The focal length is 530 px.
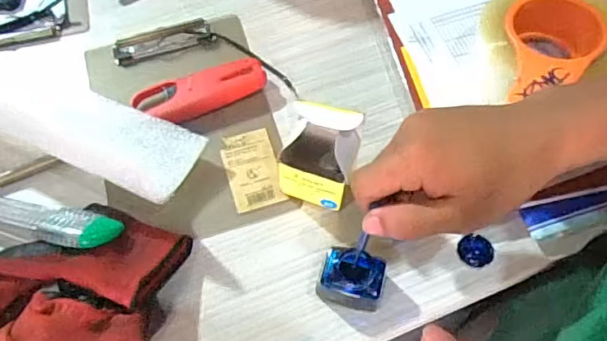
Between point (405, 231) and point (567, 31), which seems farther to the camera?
point (567, 31)

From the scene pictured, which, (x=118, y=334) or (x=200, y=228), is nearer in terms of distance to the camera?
(x=118, y=334)

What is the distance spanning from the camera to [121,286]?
1.247ft

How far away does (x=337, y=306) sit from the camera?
404 mm

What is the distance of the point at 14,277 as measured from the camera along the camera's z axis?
1.275 ft

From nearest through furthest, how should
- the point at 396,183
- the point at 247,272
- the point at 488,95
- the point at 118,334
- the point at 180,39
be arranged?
the point at 396,183
the point at 118,334
the point at 247,272
the point at 488,95
the point at 180,39

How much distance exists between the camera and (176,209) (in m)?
0.444

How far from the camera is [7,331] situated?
0.374 meters

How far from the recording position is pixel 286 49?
52.5cm

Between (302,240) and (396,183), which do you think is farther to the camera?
(302,240)

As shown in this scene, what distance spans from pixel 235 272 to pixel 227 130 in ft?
0.430

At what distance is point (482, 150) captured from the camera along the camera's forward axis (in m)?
0.304

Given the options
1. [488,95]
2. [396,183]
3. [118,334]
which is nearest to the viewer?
[396,183]

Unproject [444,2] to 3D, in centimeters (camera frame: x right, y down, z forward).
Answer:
(14.0, -16.7, 52.7)

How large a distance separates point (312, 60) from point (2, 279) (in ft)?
1.067

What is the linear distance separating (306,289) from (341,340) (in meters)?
0.046

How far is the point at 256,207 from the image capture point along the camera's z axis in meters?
0.444

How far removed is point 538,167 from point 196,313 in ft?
0.861

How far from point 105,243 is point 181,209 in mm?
68

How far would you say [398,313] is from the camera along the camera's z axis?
15.80 inches

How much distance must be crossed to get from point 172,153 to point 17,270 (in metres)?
0.144

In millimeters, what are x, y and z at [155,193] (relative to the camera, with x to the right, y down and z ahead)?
(-119, 18, 426)

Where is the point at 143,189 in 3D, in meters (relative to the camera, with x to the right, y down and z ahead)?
(-0.129, 0.016, 0.428)
